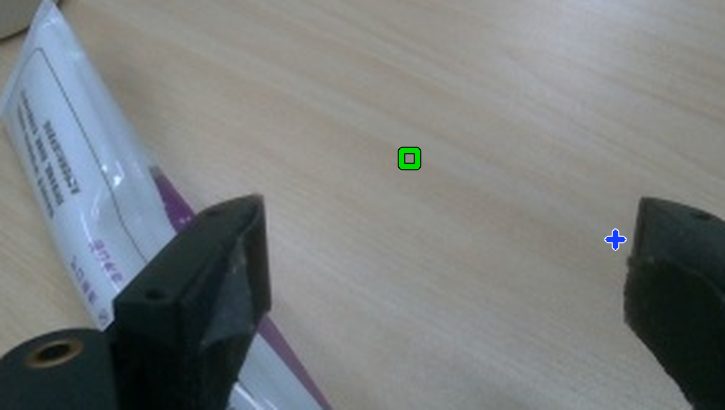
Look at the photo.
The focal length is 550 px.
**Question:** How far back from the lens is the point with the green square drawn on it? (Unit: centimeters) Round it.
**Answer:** Approximately 18 cm

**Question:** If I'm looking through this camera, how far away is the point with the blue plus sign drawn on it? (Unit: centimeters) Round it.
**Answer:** Approximately 16 cm

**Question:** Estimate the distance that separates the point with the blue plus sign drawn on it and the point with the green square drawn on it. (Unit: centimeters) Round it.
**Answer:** Approximately 7 cm

